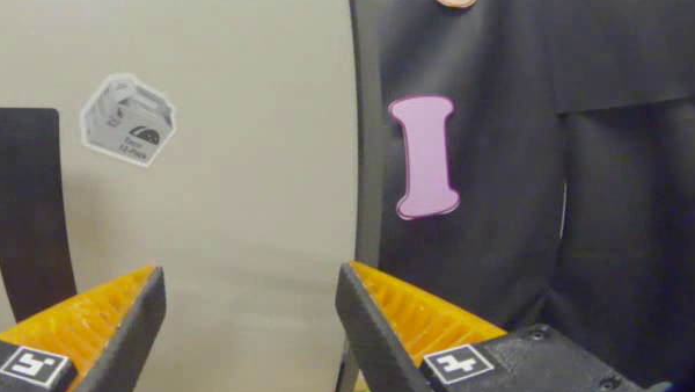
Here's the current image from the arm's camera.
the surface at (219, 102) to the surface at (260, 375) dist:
10.1 inches
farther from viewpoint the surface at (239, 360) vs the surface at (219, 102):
The surface at (239, 360)
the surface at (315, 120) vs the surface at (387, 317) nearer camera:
The surface at (387, 317)
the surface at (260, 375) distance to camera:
11.2 inches
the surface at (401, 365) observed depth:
3.7 inches
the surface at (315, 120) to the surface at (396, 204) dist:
25.7 inches
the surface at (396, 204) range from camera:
34.9 inches
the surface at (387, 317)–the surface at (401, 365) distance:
1.3 inches
